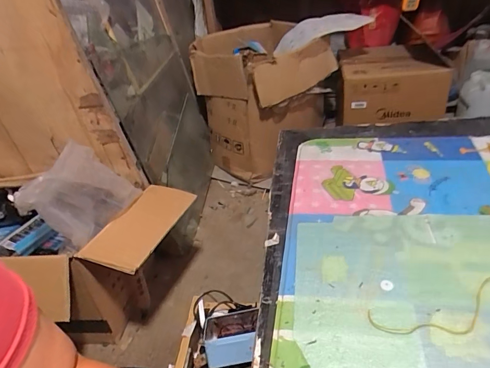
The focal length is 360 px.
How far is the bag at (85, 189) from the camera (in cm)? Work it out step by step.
Edges: (19, 213), (89, 147)
Physical size: about 19.4 cm
Size in pixels = sqrt((89 - 19)^2 + (213 - 147)^2) = 96 px
Distance from the camera = focal length * physical size / size in pixels = 360 * 19.4 / 96 = 72.7 cm
